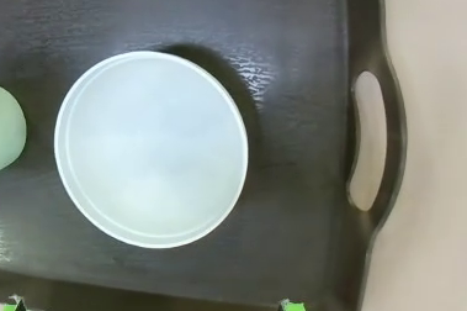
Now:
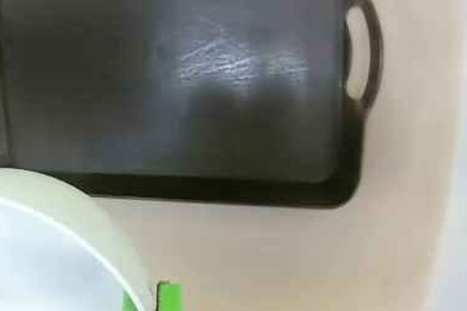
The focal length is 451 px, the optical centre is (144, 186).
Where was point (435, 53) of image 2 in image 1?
out of view
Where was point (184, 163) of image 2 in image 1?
[132, 275]
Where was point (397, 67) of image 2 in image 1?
[427, 157]
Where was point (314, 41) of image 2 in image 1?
[307, 122]
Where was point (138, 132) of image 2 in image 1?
[75, 235]
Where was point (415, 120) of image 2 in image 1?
[446, 229]
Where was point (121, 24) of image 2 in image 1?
[43, 96]
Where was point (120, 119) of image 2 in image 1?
[52, 217]
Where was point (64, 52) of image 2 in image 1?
out of view
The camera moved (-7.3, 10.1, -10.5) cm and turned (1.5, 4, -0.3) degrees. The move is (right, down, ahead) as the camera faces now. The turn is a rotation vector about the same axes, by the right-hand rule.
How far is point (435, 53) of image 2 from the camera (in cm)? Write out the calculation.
Match in image 1: out of view, so can't triangulate
Depth ≈ 35.3 cm
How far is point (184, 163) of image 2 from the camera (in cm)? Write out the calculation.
Match in image 1: (132, 275)
Lens distortion: small
Corrected for the turn = (132, 275) rotated by (-1.5, -4, 0.3) degrees = (100, 288)
Parallax in y = 288 - 163 = 125 px
Pixels from centre = 288 - 186 = 102 px
Depth = (focal length × move down - pixels from centre × move ahead) / parallax = (451 × 10.1 - 102 × (-10.5)) / 125 = (4555.1 - (-1071)) / 125 = 5626.1 / 125 = 45.0 cm
